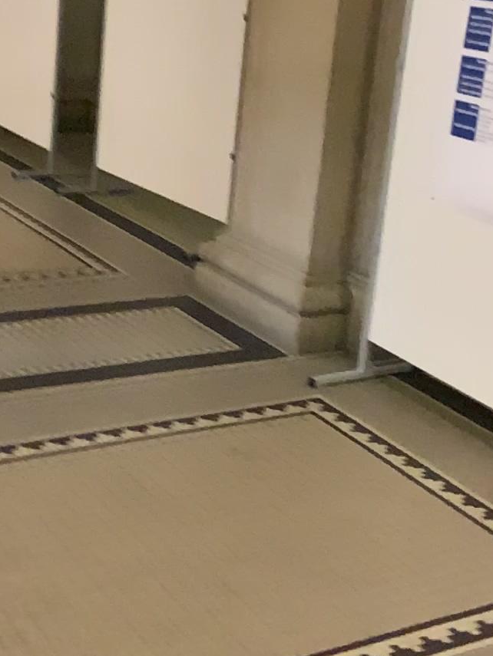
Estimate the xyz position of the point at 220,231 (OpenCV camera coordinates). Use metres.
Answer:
(-0.10, -0.37, 4.68)

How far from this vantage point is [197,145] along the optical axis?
4868mm

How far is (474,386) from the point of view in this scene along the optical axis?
3588 mm

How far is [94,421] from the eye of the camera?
137 inches

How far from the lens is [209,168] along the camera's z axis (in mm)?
4780

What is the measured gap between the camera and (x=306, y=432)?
3562 millimetres

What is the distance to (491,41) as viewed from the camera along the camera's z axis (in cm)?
338

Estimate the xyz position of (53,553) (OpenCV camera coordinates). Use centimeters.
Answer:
(-43, 50, 278)

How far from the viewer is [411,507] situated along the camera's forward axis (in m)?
3.20

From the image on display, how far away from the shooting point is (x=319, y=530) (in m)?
3.03

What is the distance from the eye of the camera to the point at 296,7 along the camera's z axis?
4101 millimetres

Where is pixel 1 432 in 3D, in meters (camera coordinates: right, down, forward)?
(-0.66, 0.28, 3.34)
